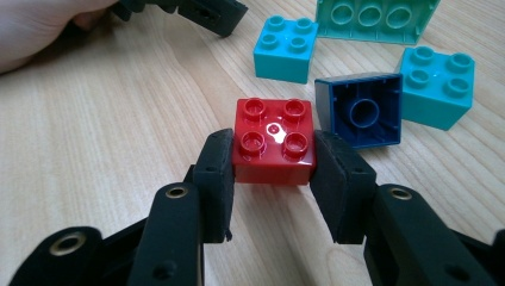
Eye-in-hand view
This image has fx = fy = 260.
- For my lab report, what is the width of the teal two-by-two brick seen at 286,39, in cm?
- About 3.1 cm.
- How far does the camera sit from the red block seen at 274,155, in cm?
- About 9.1 cm.
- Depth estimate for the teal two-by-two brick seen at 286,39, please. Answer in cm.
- About 14.7 cm.
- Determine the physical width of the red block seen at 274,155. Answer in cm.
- About 2.9 cm.
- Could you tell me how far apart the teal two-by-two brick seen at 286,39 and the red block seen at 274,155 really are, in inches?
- About 3.3 in.
